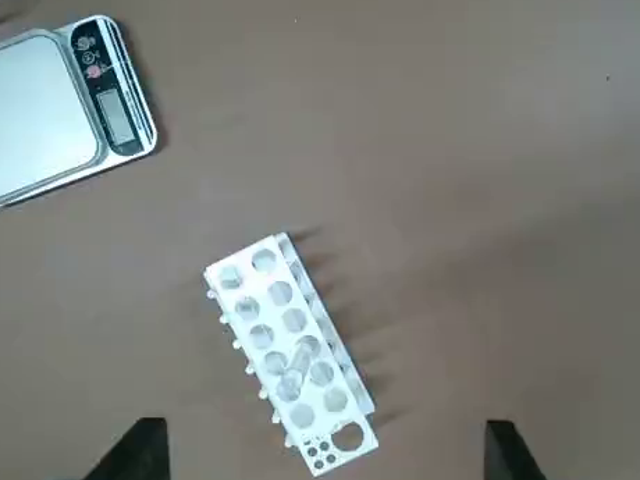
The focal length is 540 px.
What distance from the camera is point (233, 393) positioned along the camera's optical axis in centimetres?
60.2

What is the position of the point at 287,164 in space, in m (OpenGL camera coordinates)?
(-0.034, 0.080, -0.584)

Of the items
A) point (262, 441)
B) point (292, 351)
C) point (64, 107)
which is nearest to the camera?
point (292, 351)

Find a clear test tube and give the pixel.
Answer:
[306,356]

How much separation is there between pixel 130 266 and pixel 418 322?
0.319 m

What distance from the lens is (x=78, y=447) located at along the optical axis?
2.023 ft

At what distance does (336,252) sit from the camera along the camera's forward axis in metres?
0.586

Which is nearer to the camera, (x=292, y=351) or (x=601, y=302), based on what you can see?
(x=292, y=351)

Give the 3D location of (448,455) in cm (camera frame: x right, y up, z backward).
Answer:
(14.5, -24.3, -59.2)

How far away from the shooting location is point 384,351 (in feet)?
1.932

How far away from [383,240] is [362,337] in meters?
0.109

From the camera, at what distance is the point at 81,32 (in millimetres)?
569

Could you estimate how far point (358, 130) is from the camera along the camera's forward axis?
0.577 m

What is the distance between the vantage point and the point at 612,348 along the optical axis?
1.880 feet

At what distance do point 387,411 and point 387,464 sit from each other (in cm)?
6.2

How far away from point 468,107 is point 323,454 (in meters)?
0.382

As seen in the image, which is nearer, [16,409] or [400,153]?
[400,153]

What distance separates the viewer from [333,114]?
57.8 centimetres
